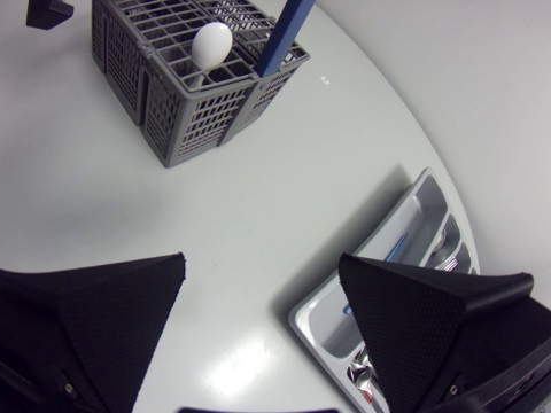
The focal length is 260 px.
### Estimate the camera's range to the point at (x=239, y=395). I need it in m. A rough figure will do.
I'd estimate 0.21 m.

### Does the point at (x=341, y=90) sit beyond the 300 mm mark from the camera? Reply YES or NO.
YES

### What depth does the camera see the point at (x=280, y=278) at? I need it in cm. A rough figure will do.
Approximately 27 cm.

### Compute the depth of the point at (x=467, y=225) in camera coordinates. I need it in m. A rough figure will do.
Depth: 0.56 m.

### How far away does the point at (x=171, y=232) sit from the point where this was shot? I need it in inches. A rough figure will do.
Somewhere near 9 in.

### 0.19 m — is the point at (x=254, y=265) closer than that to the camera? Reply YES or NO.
NO

